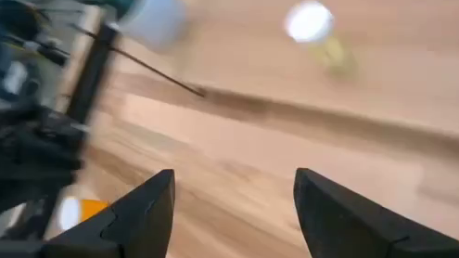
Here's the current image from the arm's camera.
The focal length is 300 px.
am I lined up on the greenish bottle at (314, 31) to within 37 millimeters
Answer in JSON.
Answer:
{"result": false}
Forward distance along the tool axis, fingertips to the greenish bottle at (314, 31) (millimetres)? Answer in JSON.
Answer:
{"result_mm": 106}
